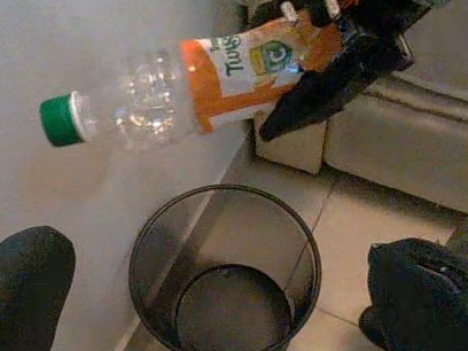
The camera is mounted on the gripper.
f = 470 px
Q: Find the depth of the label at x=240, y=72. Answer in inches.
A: It's roughly 10 in from the lens.
